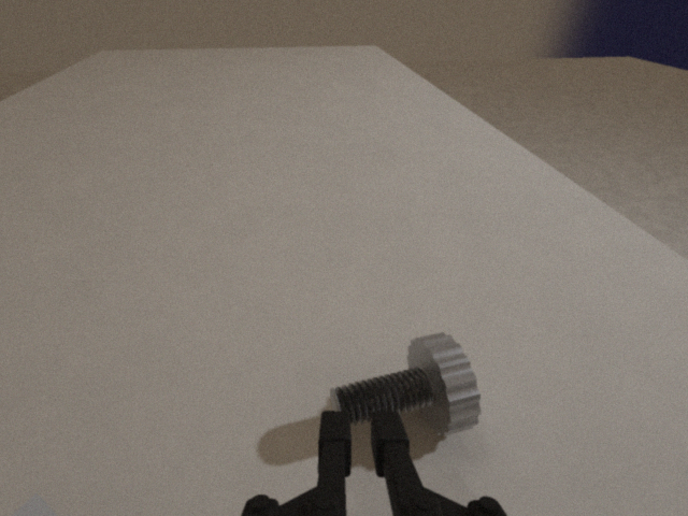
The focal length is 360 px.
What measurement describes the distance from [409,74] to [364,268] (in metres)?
0.709

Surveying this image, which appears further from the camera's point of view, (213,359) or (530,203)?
(530,203)

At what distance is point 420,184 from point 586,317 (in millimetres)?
216

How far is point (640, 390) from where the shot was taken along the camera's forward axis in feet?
0.684

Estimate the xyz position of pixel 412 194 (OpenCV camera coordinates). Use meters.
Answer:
(0.074, -0.069, 0.390)

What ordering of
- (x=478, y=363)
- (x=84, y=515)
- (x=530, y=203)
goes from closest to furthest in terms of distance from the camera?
(x=84, y=515) → (x=478, y=363) → (x=530, y=203)

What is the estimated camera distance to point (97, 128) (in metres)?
0.540

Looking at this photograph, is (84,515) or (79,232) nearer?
(84,515)

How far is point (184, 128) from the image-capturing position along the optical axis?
1.781ft

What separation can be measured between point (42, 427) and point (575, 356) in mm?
307

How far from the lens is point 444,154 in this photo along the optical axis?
0.475 metres

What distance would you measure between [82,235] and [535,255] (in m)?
0.398

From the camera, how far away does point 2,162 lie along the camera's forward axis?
0.442 meters

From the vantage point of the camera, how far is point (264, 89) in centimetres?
72.1

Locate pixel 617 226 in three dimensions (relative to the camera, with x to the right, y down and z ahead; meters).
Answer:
(0.260, -0.030, 0.344)

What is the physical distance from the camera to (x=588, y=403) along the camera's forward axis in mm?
202

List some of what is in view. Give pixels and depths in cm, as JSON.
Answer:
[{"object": "bolt", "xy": [419, 386], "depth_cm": 17.6}]

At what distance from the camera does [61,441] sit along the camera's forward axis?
18.3 cm
